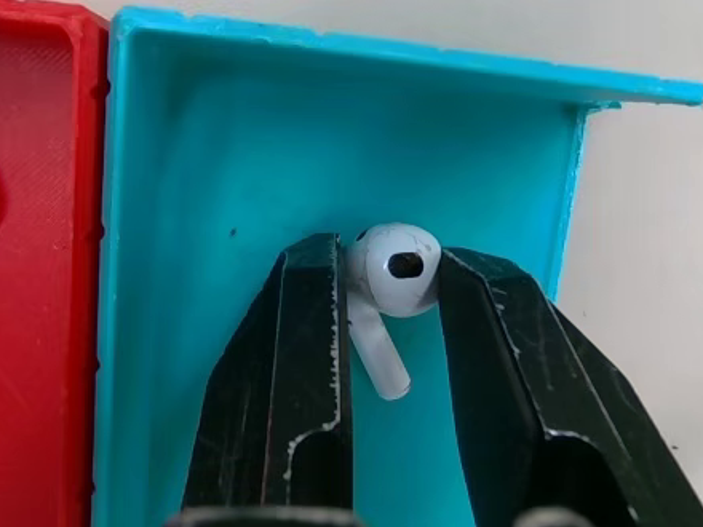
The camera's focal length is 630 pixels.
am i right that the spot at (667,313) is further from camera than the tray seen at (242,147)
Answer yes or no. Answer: Yes
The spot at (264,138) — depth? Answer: Approx. 10.5 cm
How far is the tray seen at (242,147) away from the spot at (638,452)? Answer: Approx. 7.3 cm
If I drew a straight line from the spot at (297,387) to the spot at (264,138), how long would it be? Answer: Approx. 5.4 cm
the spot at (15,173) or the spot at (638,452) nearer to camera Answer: The spot at (638,452)
